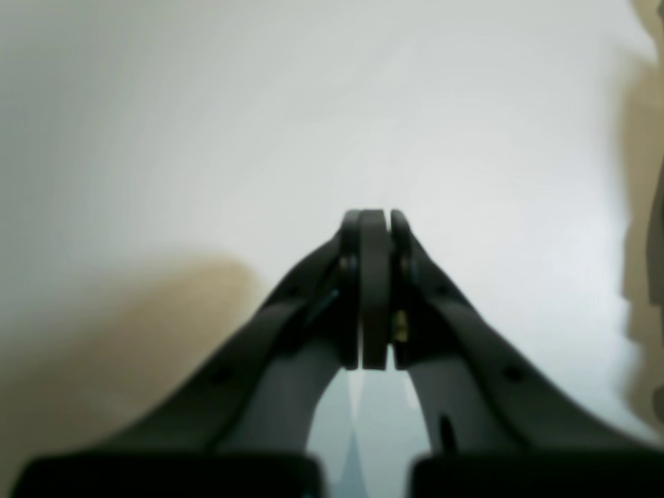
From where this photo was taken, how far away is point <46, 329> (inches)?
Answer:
Looks like 7.1 in.
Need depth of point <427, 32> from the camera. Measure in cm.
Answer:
Roughly 18.6 cm from the viewpoint.
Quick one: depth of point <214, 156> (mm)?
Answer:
186 mm.
